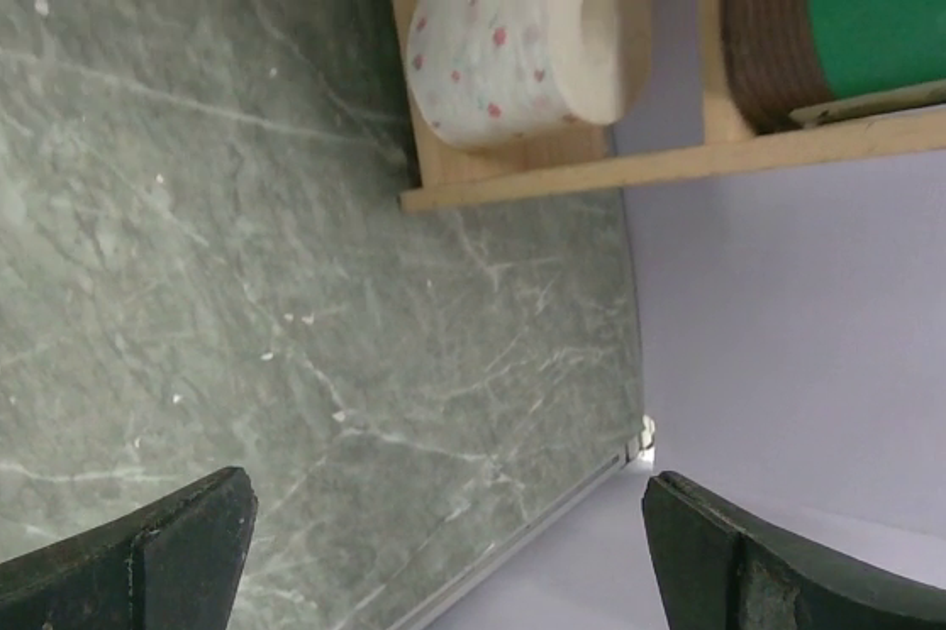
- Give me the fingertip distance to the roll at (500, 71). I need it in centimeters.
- 30.8 centimeters
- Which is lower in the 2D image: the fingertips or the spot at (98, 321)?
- the fingertips
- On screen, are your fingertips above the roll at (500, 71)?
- no
